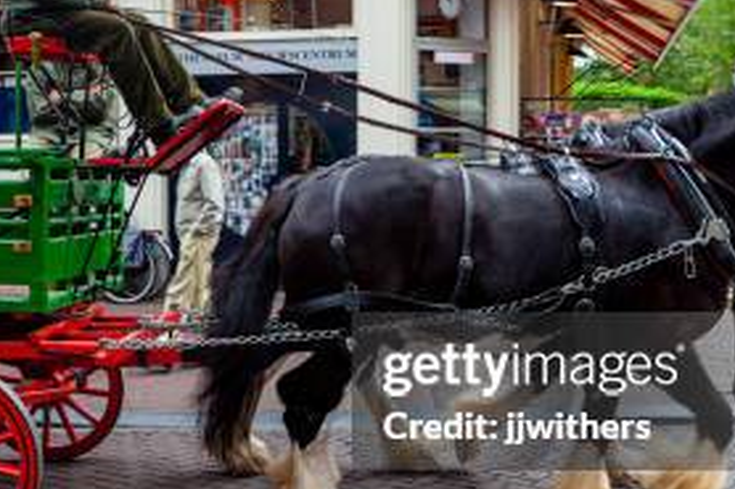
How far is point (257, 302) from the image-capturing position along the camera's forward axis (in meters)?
4.31

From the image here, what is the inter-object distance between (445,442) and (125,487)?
1793 mm

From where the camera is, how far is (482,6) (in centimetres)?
1262

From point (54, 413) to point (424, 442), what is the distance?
2184 millimetres

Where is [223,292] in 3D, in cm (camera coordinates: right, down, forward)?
(-61, 20, 437)

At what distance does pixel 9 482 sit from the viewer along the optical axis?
4.81 metres

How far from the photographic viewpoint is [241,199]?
1248cm

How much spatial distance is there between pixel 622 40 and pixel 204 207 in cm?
1006

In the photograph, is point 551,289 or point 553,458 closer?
point 551,289

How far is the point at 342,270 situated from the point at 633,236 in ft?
3.93

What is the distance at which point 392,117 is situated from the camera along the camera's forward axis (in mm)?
11640

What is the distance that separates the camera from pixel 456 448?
556 centimetres

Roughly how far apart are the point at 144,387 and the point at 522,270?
3.95 m

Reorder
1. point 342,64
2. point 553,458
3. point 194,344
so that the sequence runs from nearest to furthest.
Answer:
point 194,344 → point 553,458 → point 342,64

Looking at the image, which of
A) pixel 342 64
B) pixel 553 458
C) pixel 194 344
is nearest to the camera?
pixel 194 344

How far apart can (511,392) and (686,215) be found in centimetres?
102

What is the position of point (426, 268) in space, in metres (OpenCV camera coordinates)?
(0.23, 0.09, 4.30)

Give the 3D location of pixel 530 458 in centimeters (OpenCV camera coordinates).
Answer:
(82, 110, 564)

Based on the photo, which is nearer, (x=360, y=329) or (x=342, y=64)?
(x=360, y=329)

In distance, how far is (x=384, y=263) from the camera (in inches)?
168

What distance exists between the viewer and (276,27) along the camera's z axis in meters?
12.5

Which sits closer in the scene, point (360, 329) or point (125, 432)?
point (360, 329)

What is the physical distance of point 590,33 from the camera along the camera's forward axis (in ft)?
57.9
